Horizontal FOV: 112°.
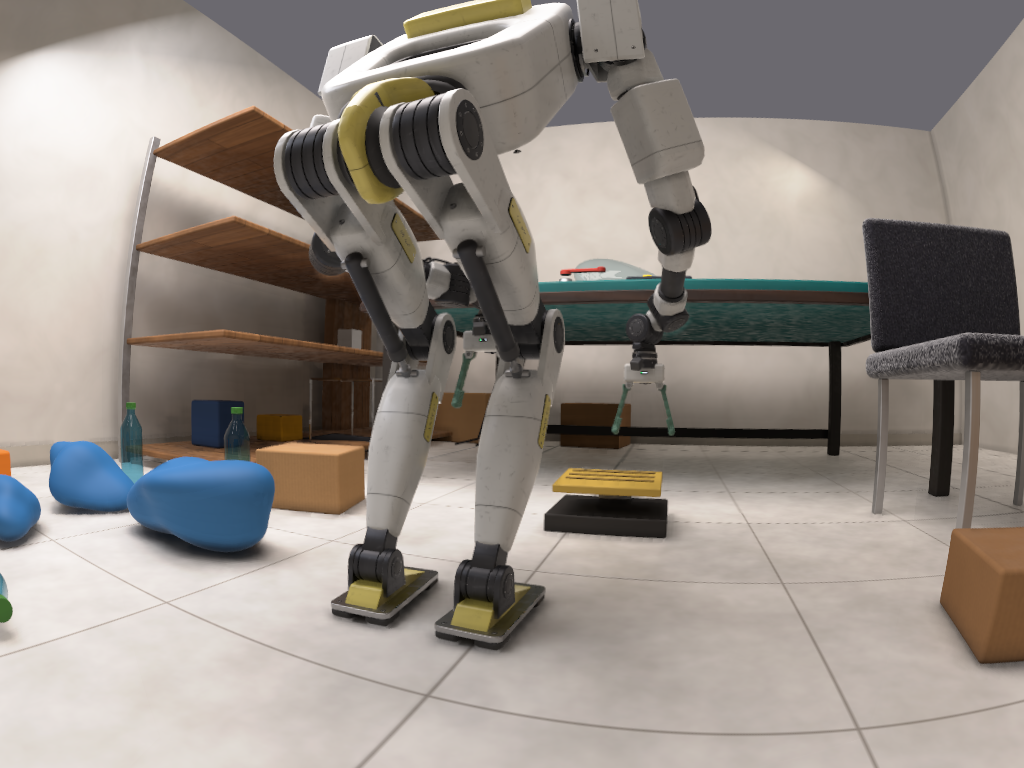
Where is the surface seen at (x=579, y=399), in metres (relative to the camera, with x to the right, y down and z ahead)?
(0.509, 0.117, 3.914)

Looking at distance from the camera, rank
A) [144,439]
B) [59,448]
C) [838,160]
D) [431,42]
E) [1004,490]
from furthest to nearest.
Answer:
[838,160]
[144,439]
[1004,490]
[59,448]
[431,42]

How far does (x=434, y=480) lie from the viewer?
6.856ft

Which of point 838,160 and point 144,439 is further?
point 838,160

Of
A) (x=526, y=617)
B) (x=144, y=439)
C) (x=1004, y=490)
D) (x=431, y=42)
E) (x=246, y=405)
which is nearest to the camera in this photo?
(x=526, y=617)

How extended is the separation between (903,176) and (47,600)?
5.106 meters

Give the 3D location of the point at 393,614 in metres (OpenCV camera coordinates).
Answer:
(-0.183, 0.356, 0.738)

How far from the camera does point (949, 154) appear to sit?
110.71 inches

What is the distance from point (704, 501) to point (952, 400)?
40.50 inches

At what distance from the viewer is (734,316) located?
2.129 metres

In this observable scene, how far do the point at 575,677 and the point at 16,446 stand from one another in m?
2.359

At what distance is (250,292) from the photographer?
9.730 feet

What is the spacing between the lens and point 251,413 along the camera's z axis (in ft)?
9.855

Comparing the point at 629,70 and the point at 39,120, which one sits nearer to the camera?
the point at 629,70

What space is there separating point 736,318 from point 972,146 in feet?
9.033

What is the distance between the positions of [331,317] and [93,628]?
312.4 cm

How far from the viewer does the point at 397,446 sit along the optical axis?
849 millimetres

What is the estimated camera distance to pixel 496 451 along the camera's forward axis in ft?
2.613

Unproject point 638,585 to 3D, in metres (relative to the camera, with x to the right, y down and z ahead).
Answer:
(0.240, 0.382, 0.920)

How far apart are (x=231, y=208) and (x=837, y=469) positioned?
145.25 inches

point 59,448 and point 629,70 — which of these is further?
point 59,448

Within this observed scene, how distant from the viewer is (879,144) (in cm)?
319.6

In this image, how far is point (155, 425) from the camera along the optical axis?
2283 millimetres
